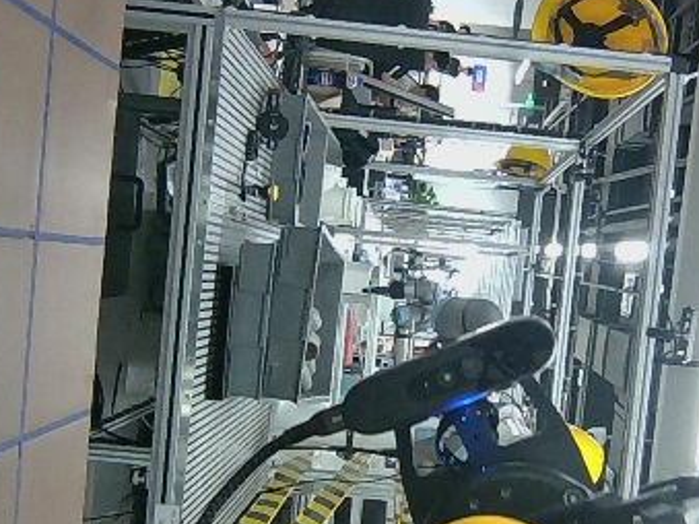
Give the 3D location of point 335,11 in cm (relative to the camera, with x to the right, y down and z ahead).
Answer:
(-3.3, -63.2, 249.6)

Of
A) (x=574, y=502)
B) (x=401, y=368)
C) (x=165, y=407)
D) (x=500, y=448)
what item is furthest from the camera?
(x=165, y=407)

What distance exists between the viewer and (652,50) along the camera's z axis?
202.7 centimetres

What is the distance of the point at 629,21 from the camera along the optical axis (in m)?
2.012

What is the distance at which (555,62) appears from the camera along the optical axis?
1.954 m

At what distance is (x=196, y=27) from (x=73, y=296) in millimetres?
876

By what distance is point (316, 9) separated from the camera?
249.9cm

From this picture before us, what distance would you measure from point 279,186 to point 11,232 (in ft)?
4.856

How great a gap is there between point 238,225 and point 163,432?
0.551m

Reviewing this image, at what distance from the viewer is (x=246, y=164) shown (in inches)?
90.72

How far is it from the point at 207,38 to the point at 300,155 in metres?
0.617

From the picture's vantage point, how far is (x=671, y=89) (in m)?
2.109

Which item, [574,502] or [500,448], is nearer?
[574,502]

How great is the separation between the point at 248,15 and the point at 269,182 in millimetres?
563

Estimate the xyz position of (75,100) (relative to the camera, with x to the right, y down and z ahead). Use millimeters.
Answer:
(-334, -197, 1229)

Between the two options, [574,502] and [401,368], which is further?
[401,368]

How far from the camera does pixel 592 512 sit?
0.283 metres

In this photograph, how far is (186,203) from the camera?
191.6 centimetres

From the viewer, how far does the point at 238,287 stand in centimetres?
218.5

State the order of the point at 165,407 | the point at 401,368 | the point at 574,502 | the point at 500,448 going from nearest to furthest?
the point at 574,502 < the point at 500,448 < the point at 401,368 < the point at 165,407

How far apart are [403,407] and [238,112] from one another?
189.2cm

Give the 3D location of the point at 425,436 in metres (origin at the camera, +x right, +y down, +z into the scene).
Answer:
(0.028, 0.065, 0.351)
